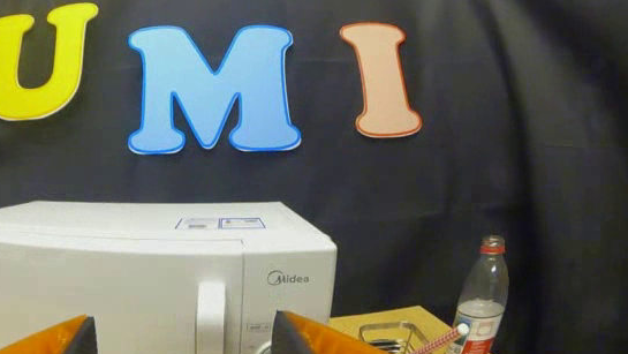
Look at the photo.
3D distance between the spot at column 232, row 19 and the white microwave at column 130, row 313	69.2 centimetres
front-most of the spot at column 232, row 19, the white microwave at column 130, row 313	The white microwave at column 130, row 313
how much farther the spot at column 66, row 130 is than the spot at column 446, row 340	31.5 centimetres
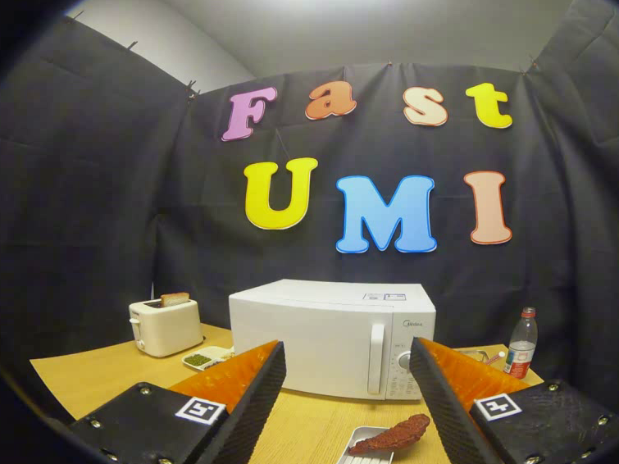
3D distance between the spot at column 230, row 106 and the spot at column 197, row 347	121.0 centimetres
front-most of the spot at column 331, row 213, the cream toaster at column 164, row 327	The cream toaster at column 164, row 327
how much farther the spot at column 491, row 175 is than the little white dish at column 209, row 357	14.8 centimetres
